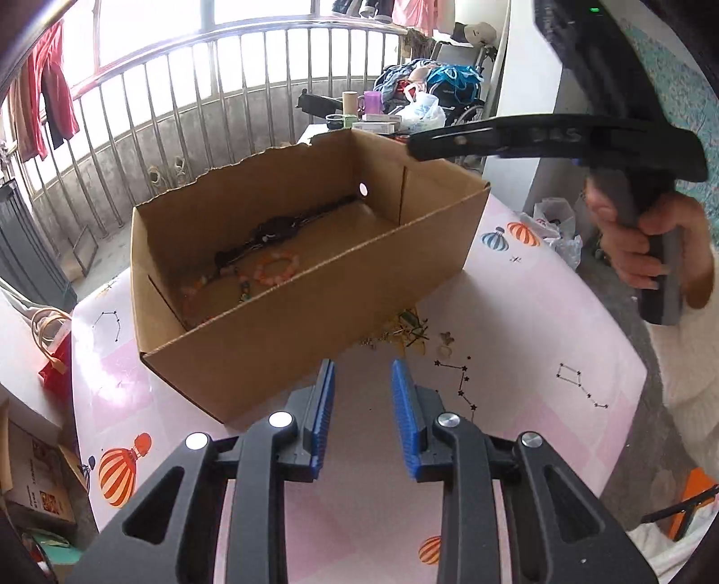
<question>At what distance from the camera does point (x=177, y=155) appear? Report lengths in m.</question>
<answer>1.407 m</answer>
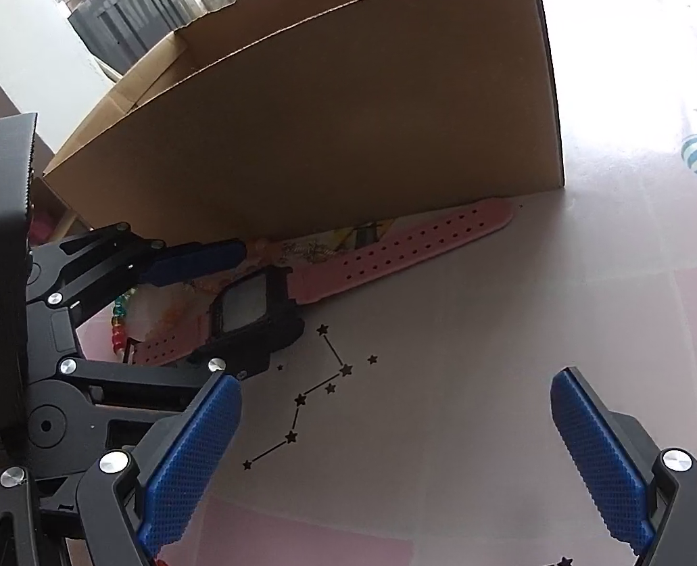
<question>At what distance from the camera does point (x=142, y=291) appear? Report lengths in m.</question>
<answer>0.271 m</answer>
